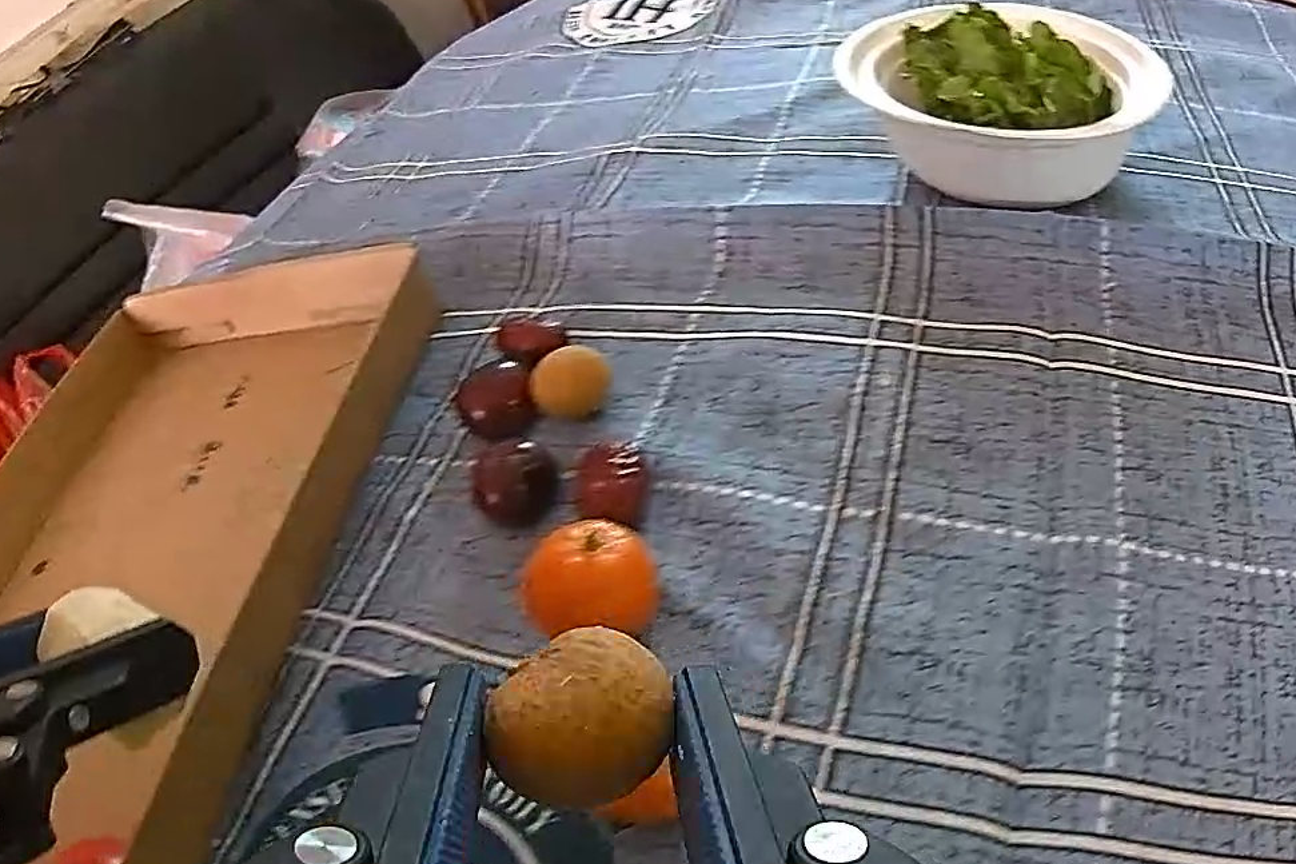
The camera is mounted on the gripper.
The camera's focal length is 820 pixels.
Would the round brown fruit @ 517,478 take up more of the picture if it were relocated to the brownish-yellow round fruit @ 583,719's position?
yes
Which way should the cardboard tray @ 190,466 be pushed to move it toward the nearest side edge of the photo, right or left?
left
